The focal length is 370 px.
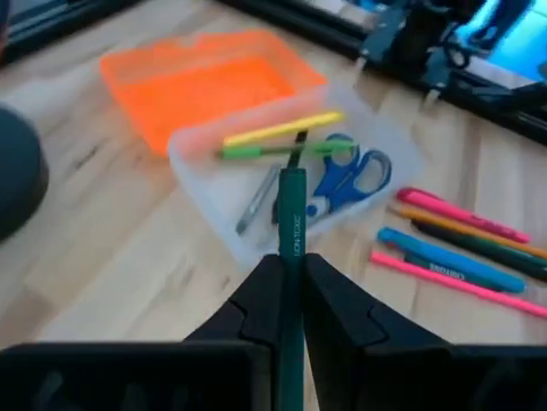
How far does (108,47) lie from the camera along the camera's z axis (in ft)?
1.379

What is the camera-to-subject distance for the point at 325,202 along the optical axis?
13.14 inches

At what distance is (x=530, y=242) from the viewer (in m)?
0.376

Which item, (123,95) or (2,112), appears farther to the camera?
(123,95)

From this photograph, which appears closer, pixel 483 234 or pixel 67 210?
pixel 67 210

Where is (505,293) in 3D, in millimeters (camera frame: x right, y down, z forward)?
(201, 77, 324)

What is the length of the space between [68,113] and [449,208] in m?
0.378

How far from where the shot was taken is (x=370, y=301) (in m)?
0.074

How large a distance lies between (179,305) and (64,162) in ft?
0.533

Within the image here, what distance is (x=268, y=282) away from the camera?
0.084 meters

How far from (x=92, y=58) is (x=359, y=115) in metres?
0.301

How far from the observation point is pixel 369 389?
0.053 metres

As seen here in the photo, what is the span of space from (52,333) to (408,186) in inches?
13.21

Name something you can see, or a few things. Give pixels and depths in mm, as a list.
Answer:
- box [222, 188]: 322 mm
- dark green pen [291, 228]: 101 mm

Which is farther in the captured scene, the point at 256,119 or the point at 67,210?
the point at 256,119

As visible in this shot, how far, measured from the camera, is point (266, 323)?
6.5 centimetres

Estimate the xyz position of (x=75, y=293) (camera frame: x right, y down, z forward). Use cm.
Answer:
(-13.2, 5.9, 24.1)

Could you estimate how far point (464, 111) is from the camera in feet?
1.677
